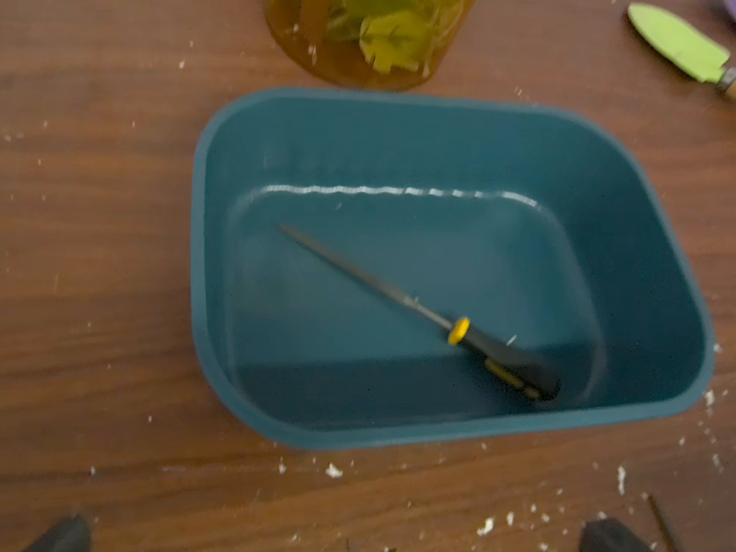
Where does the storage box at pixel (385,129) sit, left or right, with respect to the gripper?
Right.
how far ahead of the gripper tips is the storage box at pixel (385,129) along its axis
Approx. 21.8 centimeters.
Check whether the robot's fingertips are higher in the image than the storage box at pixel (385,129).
No.
